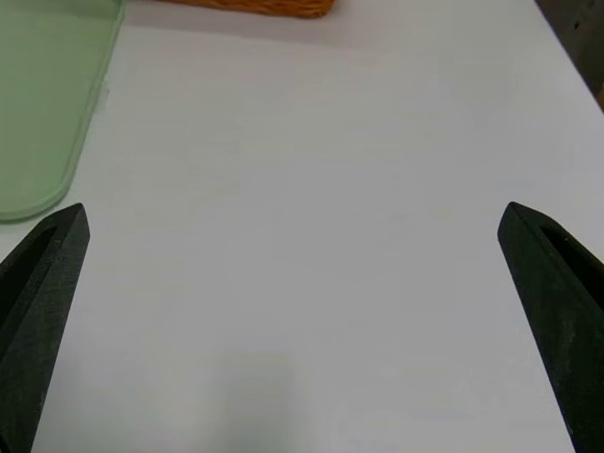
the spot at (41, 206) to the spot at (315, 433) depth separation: 4.6 centimetres
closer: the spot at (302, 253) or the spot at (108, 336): The spot at (108, 336)
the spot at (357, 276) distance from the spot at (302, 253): 3.4 centimetres
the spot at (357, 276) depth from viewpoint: 31.3 centimetres
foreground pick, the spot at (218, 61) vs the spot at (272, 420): The spot at (272, 420)
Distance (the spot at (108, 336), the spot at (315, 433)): 11.0 centimetres
